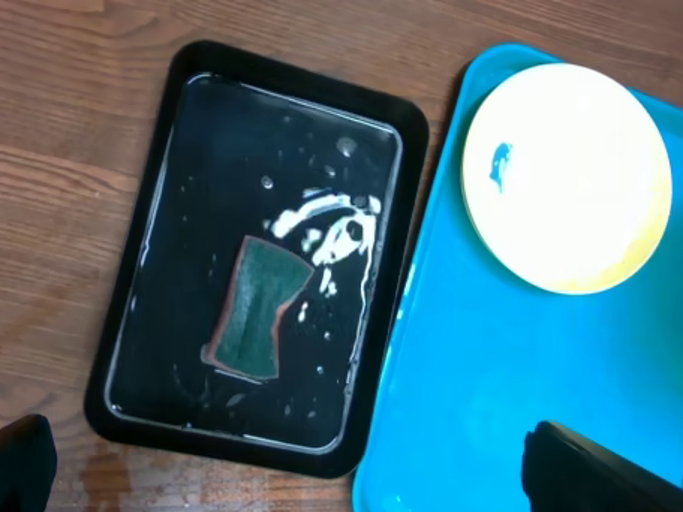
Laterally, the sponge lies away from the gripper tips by 25 mm left.
